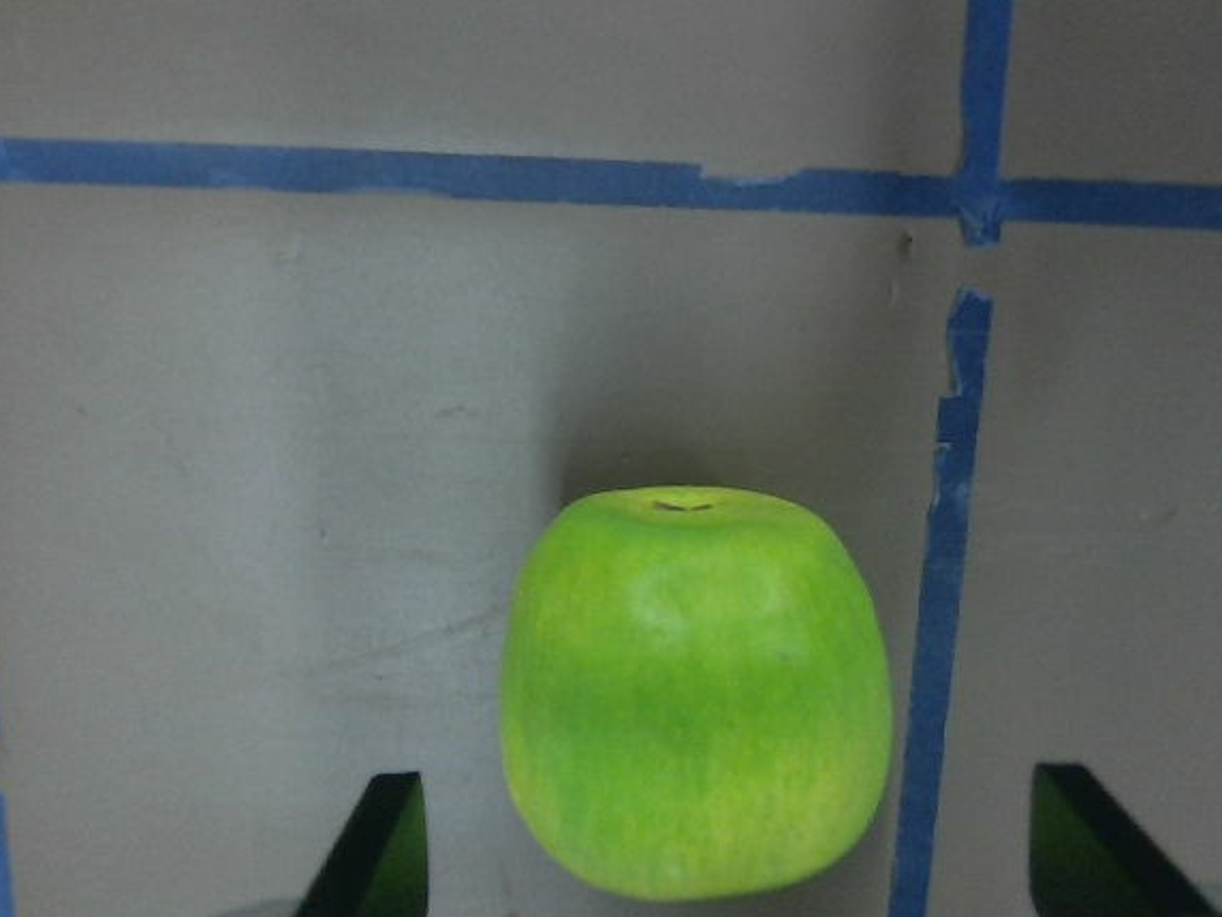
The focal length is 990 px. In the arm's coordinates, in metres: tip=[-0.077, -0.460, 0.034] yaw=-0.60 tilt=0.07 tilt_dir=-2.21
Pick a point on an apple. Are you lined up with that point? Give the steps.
Apple: at (695, 697)
Going straight down, the gripper lands at: (715, 741)
Gap right in the image ≈ -0.004 m
Gap up in the image ≈ 0.007 m
Image right, in the arm's axes = (cos(yaw), sin(yaw)) = (cos(-0.60), sin(-0.60)) = (0.825, -0.565)
Image up, in the arm's axes = (-sin(yaw), cos(yaw)) = (0.565, 0.825)
Move = gap right * image right + gap up * image up = -0.004 * (0.825, -0.565) + 0.007 * (0.565, 0.825) = (0.001, 0.008) m
Goal = tip + move = (-0.077, -0.460) + (0.001, 0.008) = (-0.076, -0.452) m
Length of the move = sqrt(0.001^2 + 0.008^2) = 0.008 m
Lined up (within 0.02 m)? 0.008 < 0.02, so yes
